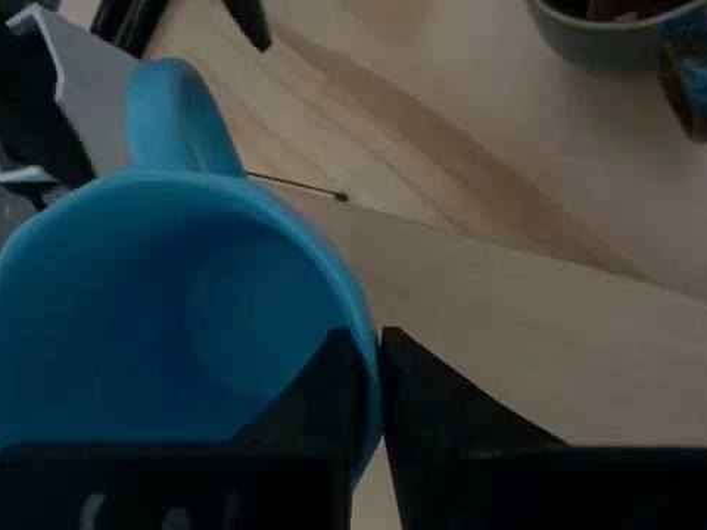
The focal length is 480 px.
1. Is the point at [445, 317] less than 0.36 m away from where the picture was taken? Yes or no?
Yes
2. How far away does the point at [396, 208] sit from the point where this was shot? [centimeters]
About 35.7 cm
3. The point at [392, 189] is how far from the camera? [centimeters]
About 35.9 cm
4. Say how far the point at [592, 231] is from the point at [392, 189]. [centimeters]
About 13.7 cm
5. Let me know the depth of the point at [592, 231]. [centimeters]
About 29.4 cm
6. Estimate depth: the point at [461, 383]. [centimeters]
About 7.7 cm
